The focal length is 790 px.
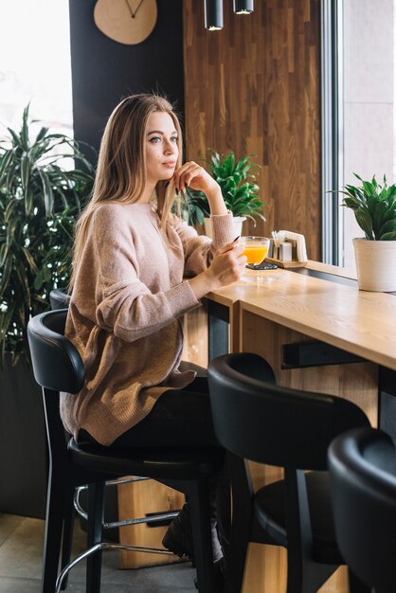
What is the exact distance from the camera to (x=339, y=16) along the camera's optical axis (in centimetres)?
402

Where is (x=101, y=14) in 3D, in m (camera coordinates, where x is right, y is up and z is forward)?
(-0.55, 1.61, 4.49)

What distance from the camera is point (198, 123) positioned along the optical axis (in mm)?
4434

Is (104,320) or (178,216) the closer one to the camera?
(104,320)

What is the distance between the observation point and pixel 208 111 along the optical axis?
4.41 meters

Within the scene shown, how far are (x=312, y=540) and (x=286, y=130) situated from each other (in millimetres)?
3054

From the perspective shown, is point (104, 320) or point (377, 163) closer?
point (104, 320)

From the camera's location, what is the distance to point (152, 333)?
221cm

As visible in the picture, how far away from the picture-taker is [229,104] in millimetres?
4359

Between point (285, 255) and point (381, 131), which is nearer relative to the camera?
point (285, 255)

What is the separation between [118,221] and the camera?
218 cm

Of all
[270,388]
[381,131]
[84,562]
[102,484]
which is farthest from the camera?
[381,131]

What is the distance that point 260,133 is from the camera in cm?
429

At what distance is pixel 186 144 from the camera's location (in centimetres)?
445

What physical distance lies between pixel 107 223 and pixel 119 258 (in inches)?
4.6

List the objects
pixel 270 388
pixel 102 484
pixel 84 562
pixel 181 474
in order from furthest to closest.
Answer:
pixel 84 562
pixel 102 484
pixel 181 474
pixel 270 388

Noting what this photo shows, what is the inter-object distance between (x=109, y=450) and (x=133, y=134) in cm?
93

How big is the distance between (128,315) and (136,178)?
0.49 metres

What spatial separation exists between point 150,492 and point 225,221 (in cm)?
109

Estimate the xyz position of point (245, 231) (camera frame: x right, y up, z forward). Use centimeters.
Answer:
(26, 36, 435)

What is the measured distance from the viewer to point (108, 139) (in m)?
2.36

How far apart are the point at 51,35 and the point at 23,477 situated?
2.56 meters

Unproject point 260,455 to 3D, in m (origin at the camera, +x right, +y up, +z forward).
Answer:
(0.11, -0.28, 1.39)
